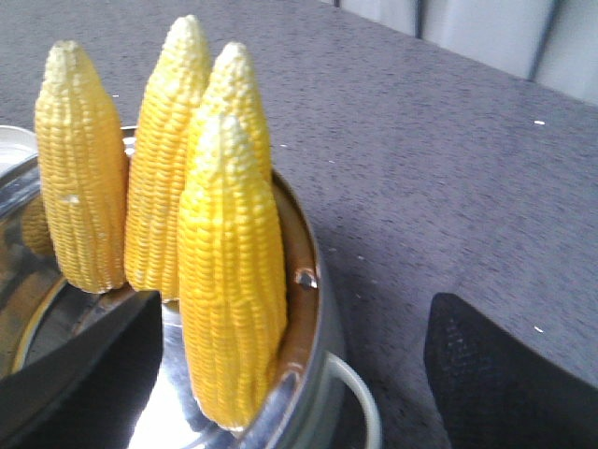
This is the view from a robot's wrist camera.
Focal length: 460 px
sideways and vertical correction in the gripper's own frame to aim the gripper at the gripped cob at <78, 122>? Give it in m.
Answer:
Left by 0.109 metres / up by 0.028 metres.
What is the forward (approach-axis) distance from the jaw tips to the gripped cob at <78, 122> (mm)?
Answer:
134 millimetres.
